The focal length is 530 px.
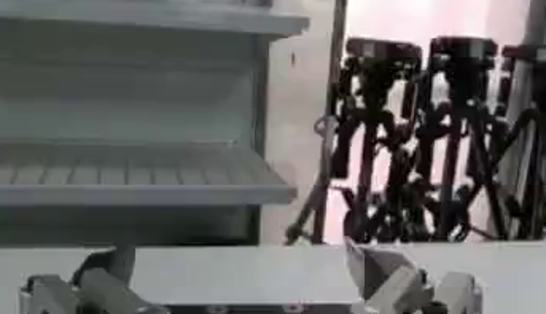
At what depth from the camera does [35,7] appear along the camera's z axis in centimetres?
92.1

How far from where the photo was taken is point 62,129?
4.341 ft

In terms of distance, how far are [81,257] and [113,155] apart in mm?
695

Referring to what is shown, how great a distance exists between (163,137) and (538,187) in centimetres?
104.2

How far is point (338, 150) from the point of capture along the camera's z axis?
145.1cm

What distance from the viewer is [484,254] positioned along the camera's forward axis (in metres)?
0.74

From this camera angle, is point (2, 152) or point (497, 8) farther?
point (497, 8)

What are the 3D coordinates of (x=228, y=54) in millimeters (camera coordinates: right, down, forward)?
(-125, -278, 1416)

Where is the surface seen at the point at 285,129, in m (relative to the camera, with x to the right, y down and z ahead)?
(0.031, -0.079, 1.515)

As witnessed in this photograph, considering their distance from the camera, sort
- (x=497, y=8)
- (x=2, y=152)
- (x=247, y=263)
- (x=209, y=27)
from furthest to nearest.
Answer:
(x=497, y=8), (x=2, y=152), (x=209, y=27), (x=247, y=263)

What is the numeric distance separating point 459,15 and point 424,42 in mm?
165

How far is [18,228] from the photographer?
1.32 metres

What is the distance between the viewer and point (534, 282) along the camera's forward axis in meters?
0.67

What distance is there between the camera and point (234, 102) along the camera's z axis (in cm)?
145.1

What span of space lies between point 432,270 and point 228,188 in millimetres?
540

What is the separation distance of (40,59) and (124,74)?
216 millimetres

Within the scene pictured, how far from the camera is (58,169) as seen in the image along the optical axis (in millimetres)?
1125

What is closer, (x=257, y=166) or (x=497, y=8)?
(x=257, y=166)

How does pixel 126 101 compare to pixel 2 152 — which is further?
pixel 126 101

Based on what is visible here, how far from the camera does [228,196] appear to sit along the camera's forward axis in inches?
44.26

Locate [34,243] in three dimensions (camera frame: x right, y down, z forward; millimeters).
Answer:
(-631, 227, 1334)

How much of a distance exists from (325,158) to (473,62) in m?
0.61

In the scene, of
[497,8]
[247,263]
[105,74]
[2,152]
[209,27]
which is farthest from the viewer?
[497,8]
